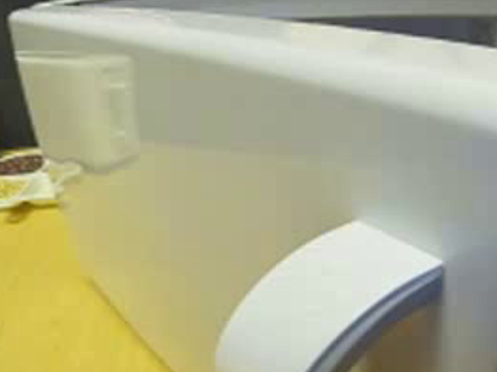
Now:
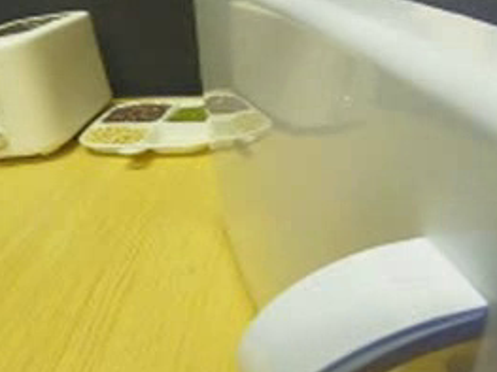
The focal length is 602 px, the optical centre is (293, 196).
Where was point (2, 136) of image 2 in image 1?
out of view
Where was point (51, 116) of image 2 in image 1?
out of view
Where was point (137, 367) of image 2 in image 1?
out of view
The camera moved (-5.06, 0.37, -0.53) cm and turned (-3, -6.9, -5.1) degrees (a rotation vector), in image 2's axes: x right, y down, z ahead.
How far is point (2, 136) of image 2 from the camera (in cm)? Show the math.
Match in image 1: out of view, so can't triangulate
Depth ≈ 57.4 cm
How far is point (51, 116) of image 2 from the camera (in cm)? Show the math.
Match in image 1: out of view, so can't triangulate
Depth ≈ 58.2 cm
